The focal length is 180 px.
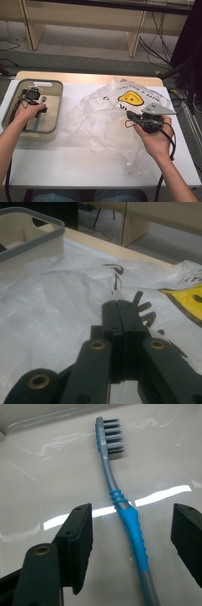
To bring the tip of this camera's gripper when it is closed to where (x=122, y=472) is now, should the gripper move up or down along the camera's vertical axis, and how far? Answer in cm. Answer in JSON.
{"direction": "up", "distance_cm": 3.1}

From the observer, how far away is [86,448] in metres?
0.139

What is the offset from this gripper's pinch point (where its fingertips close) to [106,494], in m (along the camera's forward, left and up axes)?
(0.017, 0.016, 0.015)

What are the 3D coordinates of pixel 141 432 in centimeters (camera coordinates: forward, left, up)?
(13.6, -3.1, 5.5)

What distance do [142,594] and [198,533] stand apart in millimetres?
62

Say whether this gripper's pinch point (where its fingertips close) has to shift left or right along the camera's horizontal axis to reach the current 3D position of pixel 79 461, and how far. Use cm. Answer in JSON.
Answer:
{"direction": "left", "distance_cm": 3.6}

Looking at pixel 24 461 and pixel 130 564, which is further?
pixel 24 461

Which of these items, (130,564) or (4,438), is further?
(4,438)

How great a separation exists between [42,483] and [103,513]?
0.165 ft

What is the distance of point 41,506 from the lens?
134 mm

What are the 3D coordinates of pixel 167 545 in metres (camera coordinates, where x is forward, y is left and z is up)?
(0.115, -0.043, -0.027)

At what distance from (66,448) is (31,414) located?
3.4cm

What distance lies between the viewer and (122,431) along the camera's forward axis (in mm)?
138

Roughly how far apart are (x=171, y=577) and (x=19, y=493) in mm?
120

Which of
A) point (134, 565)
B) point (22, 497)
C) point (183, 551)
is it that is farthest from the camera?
point (22, 497)

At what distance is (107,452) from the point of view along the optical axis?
12.7cm

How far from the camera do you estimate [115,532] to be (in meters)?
0.122

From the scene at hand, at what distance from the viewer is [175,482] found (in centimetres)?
12.4

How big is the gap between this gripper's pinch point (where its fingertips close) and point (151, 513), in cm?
1.7

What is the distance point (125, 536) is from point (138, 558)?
19 mm

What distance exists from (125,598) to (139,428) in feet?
0.391

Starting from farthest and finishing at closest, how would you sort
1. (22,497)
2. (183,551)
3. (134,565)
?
(22,497)
(134,565)
(183,551)

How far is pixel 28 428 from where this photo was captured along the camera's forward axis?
0.484 feet

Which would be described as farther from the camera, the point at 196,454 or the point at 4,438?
the point at 4,438

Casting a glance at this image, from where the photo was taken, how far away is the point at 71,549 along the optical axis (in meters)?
0.067

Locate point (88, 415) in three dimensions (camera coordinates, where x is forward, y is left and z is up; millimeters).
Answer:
(144, 10, 70)

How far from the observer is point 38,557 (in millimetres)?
61
